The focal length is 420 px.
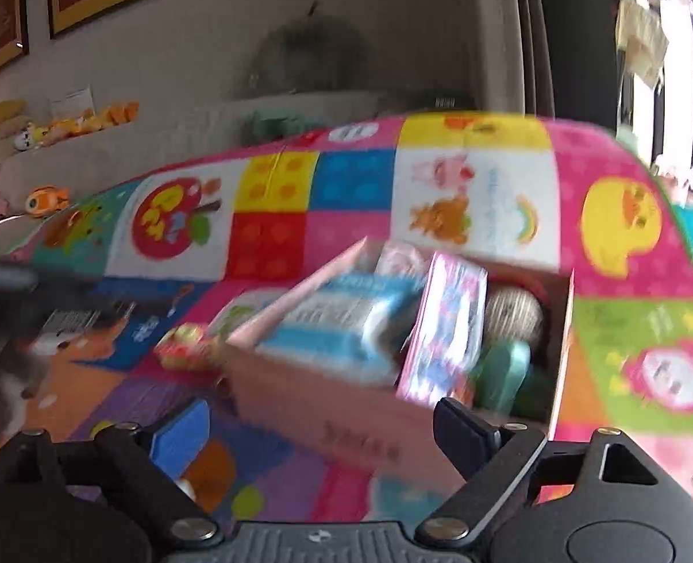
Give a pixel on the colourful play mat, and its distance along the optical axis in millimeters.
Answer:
(486, 201), 472 millimeters

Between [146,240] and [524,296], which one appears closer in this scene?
[524,296]

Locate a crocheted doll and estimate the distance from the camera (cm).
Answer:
(515, 311), 27.9 cm

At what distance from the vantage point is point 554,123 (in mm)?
524

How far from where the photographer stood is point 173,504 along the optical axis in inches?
2.26

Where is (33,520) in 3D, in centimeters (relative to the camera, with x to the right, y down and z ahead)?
(-4.6, 3.5, 4.4)

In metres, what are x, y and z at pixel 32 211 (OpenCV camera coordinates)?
(-1.191, -0.285, 1.303)

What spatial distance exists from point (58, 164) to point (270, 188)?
4.576 feet

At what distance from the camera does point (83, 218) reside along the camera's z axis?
1.974ft

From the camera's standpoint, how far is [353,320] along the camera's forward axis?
252 millimetres

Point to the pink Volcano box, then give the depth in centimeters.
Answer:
[446, 328], 25.6 centimeters

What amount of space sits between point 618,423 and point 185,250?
0.52 metres

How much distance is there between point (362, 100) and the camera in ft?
3.54

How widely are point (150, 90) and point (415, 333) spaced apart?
1.58 m

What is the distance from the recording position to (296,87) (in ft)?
3.90

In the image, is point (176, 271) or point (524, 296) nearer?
point (524, 296)

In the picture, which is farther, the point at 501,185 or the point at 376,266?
the point at 501,185

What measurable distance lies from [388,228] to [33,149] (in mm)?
1731

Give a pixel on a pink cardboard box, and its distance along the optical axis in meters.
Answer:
[314,403], 0.237 meters

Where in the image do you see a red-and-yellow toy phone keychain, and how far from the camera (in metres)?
(188, 345), 0.345 metres

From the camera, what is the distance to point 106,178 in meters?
1.33

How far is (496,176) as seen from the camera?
1.561ft

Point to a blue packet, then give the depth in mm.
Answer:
(343, 316), 256 mm
